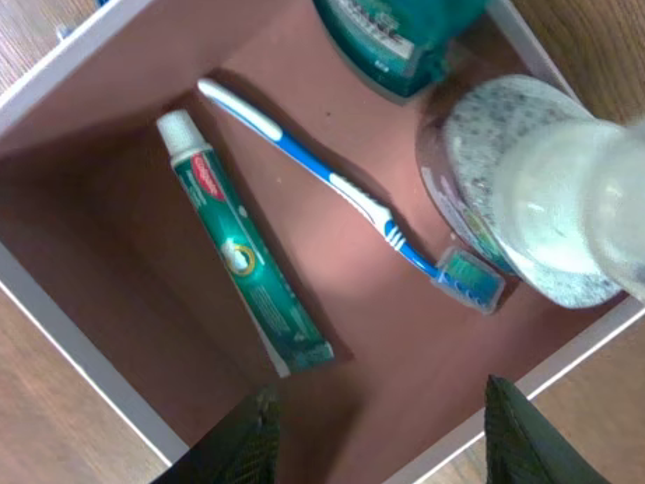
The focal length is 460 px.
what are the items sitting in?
An open box
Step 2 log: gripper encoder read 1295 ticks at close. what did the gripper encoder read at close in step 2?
It read 1295 ticks.
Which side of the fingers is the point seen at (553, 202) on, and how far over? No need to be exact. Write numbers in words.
Five centimetres right.
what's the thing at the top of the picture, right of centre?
It's a teal bottle with a label, partly cut off by the frame.
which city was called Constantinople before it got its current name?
Istanbul was formerly called Constantinople.
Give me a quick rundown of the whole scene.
An open box with a reddish-brown inside sits on a wood-look surface, holding a green toothpaste tube, a blue and white toothbrush, a teal bottle and a clear-and-whitish container. Two dark gripper fingers show at the bottom edge.
